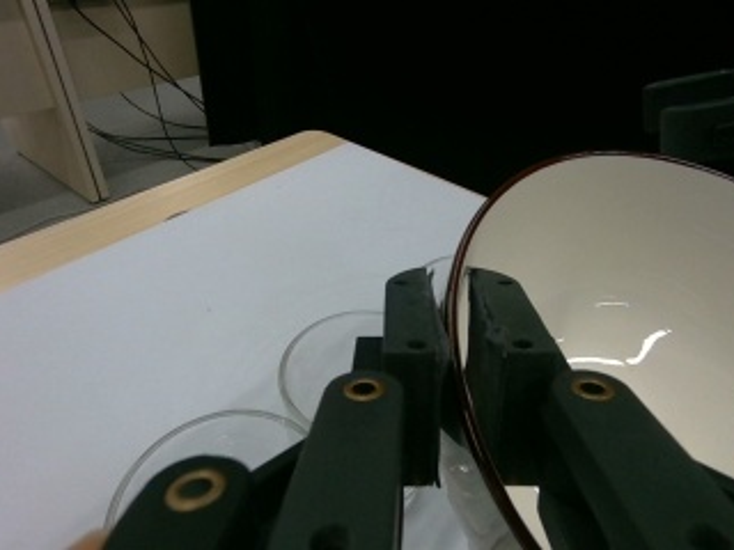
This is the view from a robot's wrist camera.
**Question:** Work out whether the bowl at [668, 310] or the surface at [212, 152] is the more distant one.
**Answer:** The surface at [212, 152]

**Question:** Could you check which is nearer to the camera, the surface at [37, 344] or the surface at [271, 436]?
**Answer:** The surface at [271, 436]

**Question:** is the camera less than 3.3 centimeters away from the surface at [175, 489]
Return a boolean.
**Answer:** False

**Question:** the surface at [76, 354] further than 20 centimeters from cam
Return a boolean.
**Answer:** True

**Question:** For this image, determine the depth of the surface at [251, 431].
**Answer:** 28.9 centimeters

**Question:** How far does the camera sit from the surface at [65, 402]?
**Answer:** 30.1 centimeters

